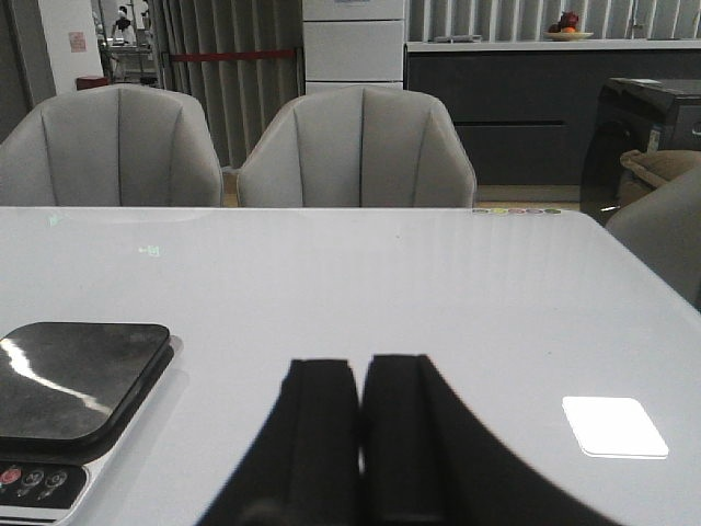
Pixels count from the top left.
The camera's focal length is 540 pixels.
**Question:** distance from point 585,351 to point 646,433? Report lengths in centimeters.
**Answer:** 10.6 centimeters.

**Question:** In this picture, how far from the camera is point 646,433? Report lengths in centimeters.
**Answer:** 39.1 centimeters.

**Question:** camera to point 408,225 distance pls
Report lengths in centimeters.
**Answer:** 81.3 centimeters.

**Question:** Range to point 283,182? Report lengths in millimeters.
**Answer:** 1144 millimeters.

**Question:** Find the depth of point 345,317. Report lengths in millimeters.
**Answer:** 552 millimeters.

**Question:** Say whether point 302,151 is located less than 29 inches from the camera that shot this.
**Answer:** No.

